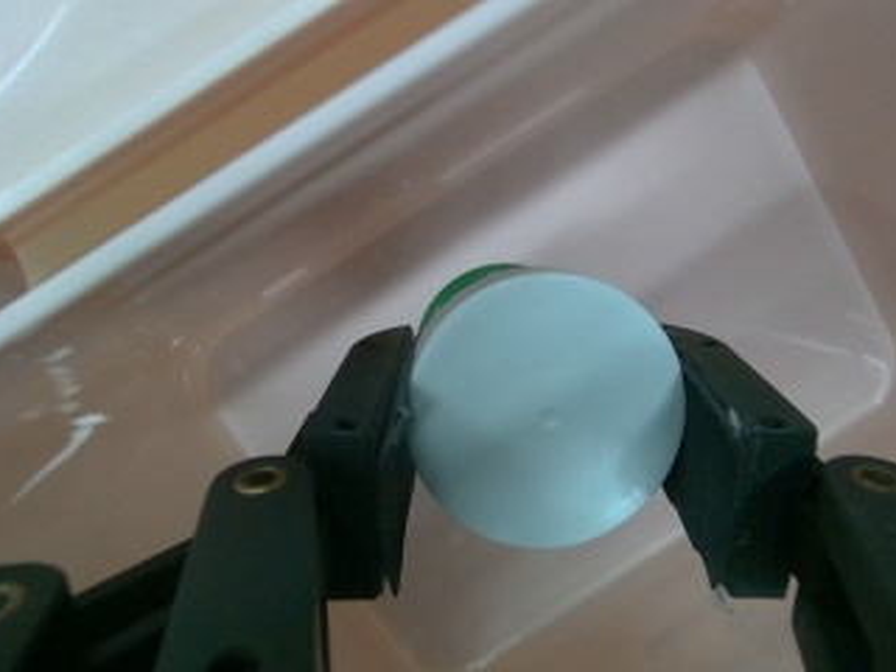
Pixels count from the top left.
Q: Does the small round container at (x=547, y=399) fit in 3 cm of space side to side?
a) Yes
b) No
A: b) No
